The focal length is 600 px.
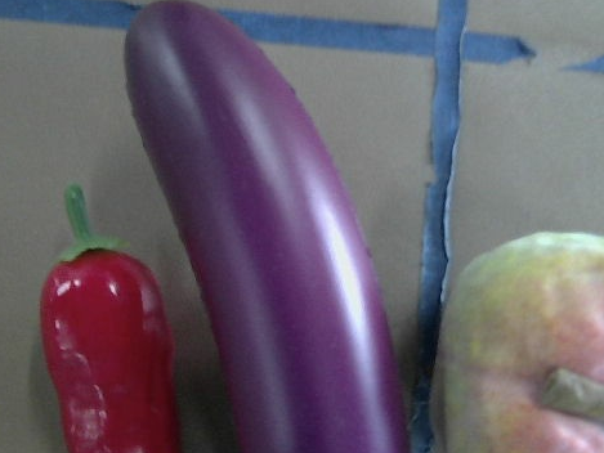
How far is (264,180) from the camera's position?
12.1cm

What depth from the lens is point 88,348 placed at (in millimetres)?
154

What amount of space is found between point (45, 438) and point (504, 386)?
13.8cm

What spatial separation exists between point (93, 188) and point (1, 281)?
41 millimetres

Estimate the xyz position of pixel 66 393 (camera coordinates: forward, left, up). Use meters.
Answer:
(0.157, 0.063, -0.044)

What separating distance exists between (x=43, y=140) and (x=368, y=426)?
140mm

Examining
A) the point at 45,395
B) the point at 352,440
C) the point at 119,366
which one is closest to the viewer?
the point at 352,440

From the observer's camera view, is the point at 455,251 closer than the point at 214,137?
No

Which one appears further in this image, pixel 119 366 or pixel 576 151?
pixel 576 151

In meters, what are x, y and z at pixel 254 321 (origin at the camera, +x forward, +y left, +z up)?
(0.122, 0.010, -0.019)

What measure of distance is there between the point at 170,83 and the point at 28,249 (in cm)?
9.4

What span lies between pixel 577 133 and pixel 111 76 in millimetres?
156

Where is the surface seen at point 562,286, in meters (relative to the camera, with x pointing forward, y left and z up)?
(0.130, -0.056, -0.013)

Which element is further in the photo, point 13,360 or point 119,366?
point 13,360

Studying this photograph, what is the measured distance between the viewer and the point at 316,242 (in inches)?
4.79

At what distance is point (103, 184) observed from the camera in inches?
7.64

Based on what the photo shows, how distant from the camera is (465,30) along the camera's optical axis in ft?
0.674

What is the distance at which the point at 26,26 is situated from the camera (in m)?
0.200

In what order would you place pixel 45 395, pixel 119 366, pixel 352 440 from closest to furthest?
pixel 352 440, pixel 119 366, pixel 45 395

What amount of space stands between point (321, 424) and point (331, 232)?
3.9cm

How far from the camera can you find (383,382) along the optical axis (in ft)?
0.417

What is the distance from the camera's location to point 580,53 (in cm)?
20.6

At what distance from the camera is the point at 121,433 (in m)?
0.156
